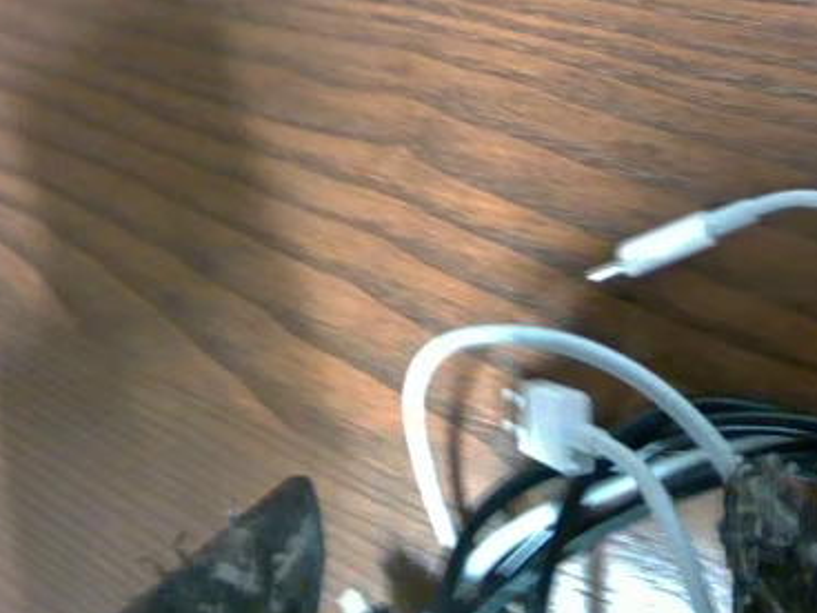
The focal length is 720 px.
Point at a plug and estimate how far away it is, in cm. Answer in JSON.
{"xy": [549, 405], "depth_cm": 14.4}
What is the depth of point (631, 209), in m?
0.143
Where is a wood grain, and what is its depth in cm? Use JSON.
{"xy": [238, 134], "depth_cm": 18.6}
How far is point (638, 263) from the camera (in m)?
0.141
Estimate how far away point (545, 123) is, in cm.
15.2
